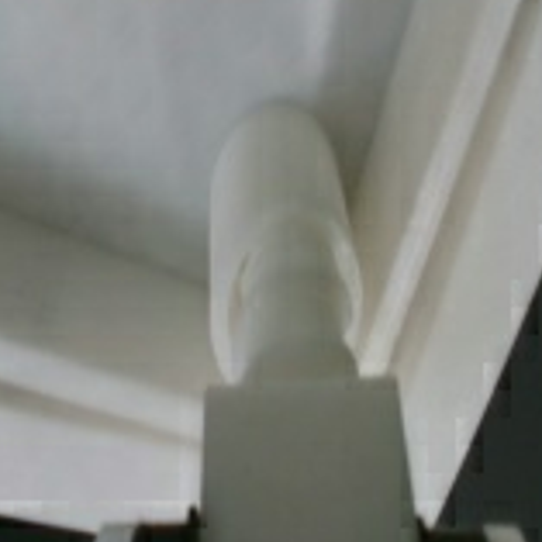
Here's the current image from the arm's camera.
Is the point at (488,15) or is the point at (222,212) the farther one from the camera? the point at (222,212)
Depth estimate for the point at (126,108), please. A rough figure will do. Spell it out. thirteen centimetres
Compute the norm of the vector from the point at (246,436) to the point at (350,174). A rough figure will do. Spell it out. seven centimetres
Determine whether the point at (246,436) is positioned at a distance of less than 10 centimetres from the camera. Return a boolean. true
